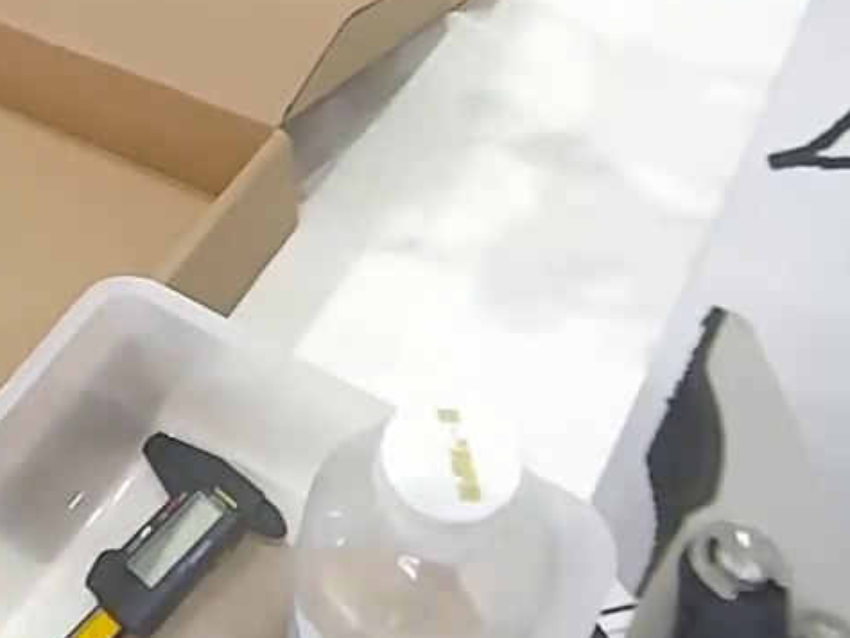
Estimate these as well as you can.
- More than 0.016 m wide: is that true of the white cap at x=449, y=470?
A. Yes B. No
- A
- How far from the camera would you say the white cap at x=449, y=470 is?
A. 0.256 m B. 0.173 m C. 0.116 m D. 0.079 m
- B
